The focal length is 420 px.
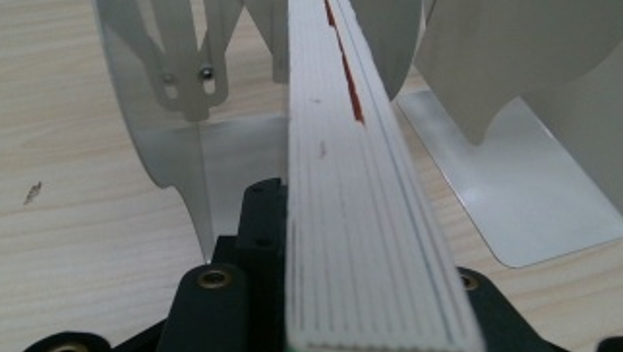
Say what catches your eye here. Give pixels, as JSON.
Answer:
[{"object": "white book", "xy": [366, 215]}]

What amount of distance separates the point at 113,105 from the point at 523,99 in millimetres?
279

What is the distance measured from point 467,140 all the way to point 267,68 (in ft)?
0.474

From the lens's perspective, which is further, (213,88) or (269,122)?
(269,122)

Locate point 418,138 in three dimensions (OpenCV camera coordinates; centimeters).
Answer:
(6.8, -2.4, 27.6)

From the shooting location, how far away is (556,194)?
256 millimetres

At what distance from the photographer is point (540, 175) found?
265 mm

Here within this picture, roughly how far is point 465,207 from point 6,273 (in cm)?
24.7

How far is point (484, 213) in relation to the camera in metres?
0.244

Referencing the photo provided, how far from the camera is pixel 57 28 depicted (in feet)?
1.039

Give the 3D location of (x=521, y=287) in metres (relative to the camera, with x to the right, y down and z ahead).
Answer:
(0.106, 0.057, 0.219)

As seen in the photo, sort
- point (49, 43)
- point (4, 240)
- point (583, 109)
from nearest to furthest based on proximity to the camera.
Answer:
point (4, 240) < point (583, 109) < point (49, 43)

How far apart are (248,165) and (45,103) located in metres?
0.147

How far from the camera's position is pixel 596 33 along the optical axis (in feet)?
0.545

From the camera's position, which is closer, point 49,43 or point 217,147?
point 217,147

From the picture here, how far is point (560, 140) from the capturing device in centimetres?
28.0

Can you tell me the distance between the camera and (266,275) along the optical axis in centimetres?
8.2

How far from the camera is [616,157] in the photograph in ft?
0.813
